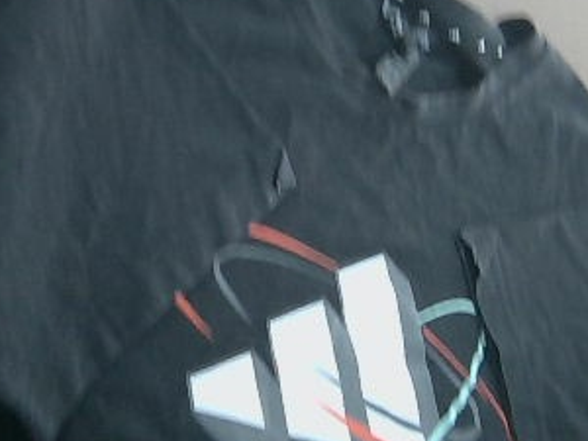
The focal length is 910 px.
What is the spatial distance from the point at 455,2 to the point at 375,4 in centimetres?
5.8

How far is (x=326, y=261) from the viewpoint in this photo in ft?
1.49

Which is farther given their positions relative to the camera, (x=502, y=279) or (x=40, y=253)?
(x=502, y=279)

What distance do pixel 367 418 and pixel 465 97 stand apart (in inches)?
8.00

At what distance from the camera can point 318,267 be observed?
0.45m

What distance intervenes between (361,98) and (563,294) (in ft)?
0.56

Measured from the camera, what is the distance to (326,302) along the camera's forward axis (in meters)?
0.45

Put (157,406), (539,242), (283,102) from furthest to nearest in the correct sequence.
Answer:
(539,242)
(283,102)
(157,406)

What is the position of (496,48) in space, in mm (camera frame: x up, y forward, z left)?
(104, 555, -121)

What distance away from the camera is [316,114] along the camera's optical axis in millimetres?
476

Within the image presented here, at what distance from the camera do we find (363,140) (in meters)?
0.49

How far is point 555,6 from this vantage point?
0.62 m

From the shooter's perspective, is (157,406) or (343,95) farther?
(343,95)

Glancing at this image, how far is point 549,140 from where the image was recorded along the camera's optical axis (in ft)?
1.87

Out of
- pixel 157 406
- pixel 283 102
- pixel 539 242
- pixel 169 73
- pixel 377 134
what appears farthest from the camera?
pixel 539 242

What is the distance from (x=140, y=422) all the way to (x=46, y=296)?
0.07 meters

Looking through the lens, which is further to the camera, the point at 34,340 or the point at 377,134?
the point at 377,134

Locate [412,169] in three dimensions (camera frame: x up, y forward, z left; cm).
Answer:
(2.8, 50.5, -6.5)

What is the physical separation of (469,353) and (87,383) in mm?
217

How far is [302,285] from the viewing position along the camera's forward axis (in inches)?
17.44

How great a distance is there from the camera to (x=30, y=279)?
354 mm

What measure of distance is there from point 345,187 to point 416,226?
0.05 meters

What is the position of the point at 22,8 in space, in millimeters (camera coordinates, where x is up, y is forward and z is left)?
(89, 378, 114)
